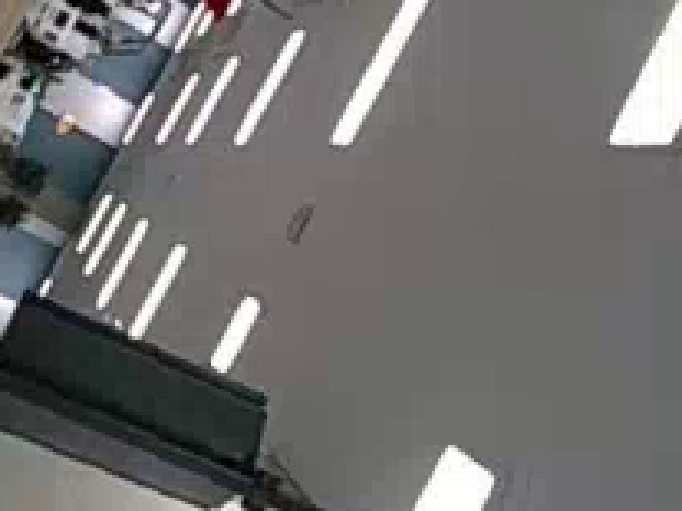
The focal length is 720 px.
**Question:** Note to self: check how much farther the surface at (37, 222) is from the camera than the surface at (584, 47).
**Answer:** 9.24 m

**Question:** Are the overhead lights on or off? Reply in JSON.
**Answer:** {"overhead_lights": "on"}

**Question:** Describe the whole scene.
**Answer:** The tilted view is mostly a grey ceiling with rows of bright white strip lights. A dark, long object juts in at the lower left, and a blurry room with white equipment and blue-grey surfaces shows at the upper left.

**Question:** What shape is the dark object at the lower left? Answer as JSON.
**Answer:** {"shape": "long and boxy"}

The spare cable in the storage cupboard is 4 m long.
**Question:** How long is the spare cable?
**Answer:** 4 m

